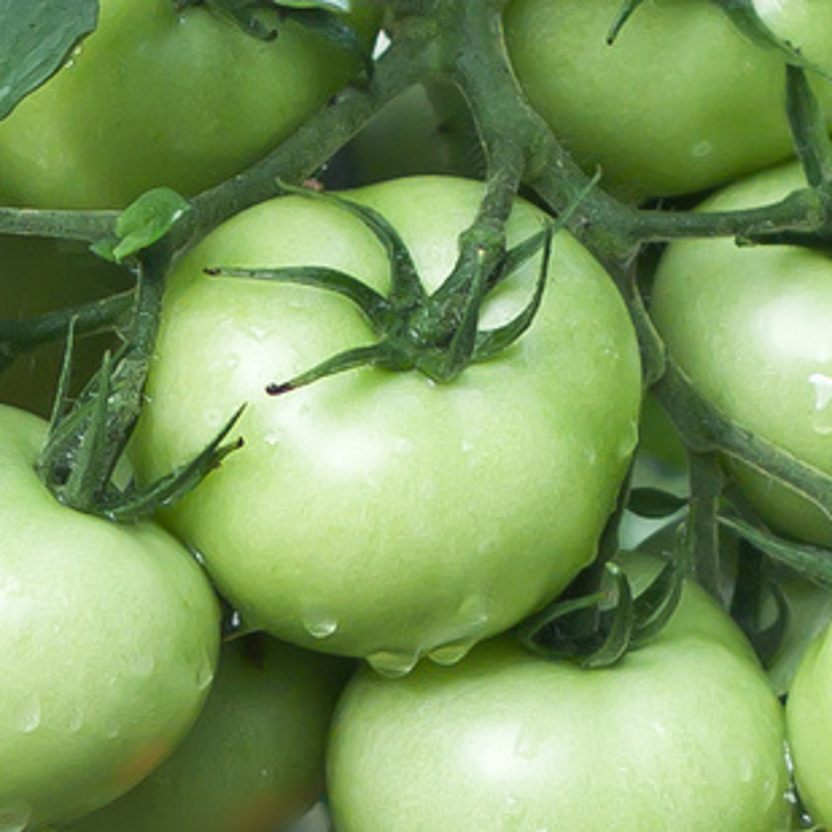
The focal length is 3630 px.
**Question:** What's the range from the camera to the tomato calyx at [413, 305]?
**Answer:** 0.475 m

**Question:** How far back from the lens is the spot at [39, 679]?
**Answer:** 0.458 m

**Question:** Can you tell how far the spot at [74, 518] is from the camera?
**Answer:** 0.466 m

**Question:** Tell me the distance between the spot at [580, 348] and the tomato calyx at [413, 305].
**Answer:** 0.025 m

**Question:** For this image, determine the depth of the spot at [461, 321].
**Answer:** 0.471 m

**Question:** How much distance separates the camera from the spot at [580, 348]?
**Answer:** 0.487 m

